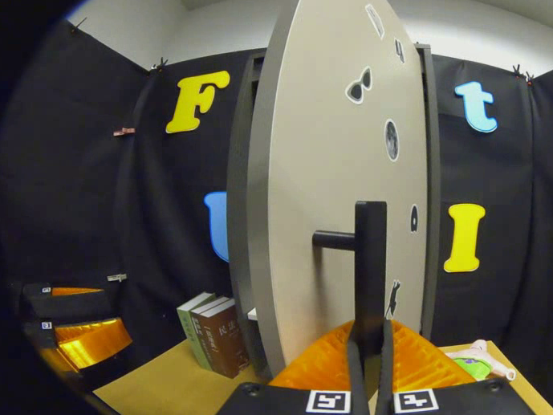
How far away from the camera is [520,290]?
0.659 meters

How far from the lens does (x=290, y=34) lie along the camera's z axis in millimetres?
115

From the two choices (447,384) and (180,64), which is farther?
(180,64)

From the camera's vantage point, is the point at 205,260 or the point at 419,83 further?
the point at 205,260

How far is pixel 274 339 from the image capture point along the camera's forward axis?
116 mm

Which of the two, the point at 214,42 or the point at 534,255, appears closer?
the point at 534,255

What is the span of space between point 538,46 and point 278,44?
1.636m

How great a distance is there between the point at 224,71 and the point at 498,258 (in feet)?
4.603

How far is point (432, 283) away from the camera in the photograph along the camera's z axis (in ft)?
1.167

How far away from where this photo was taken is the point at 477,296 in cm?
72.6

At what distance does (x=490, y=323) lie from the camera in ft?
2.317

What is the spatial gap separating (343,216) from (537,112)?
3.879ft

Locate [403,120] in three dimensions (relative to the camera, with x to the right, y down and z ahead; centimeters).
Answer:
(14.3, -11.9, 26.2)

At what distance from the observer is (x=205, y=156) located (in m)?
0.938

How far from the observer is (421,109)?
0.336 m

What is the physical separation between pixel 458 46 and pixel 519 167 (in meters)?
0.701

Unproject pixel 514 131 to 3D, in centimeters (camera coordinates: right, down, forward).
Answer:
(90.9, -36.6, 65.7)
